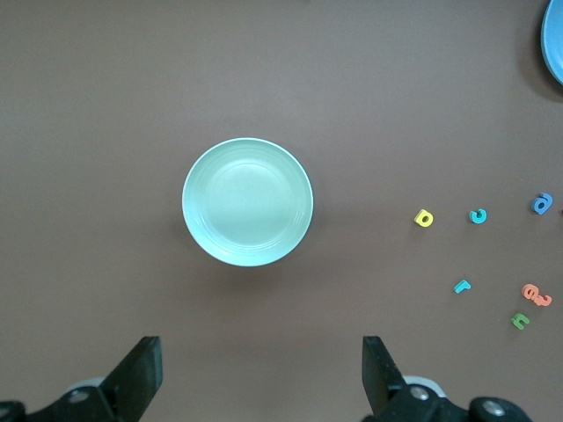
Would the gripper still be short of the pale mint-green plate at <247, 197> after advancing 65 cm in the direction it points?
no
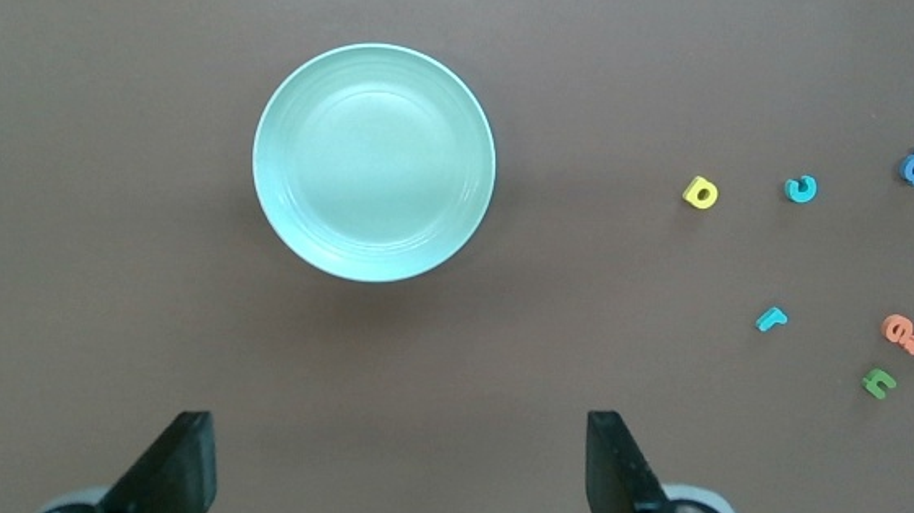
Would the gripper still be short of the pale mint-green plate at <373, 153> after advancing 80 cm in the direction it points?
no
